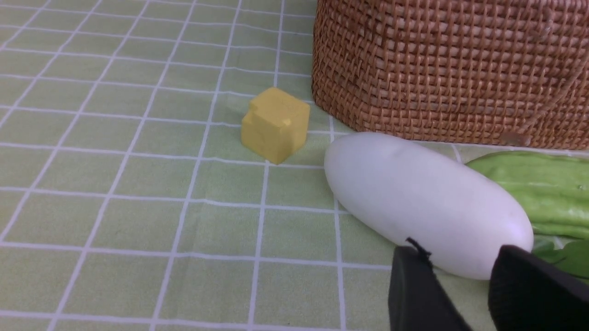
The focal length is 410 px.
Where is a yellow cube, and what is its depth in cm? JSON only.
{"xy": [274, 122], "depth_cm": 26.5}
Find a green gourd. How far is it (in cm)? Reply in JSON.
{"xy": [543, 178], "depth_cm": 23.6}
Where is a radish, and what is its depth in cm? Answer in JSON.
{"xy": [412, 192], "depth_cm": 21.5}
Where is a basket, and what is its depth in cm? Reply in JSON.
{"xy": [457, 71], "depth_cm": 27.5}
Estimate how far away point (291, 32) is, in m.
0.427
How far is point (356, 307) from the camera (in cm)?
21.8
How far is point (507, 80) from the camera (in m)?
0.278
